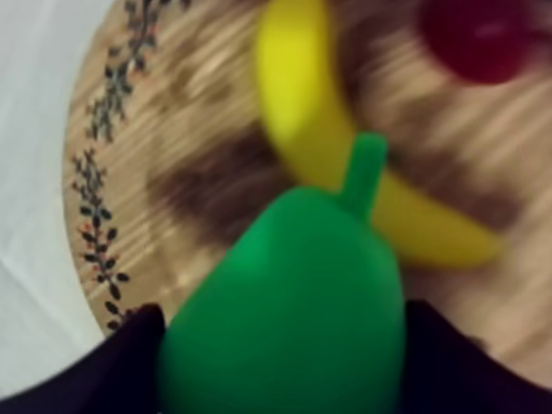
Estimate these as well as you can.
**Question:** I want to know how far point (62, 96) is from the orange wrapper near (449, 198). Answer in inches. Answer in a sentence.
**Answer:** I can't spot any orange wrapper.

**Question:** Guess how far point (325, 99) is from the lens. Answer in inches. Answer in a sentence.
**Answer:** Seen from the camera, point (325, 99) lies at a depth of 7.5 inches.

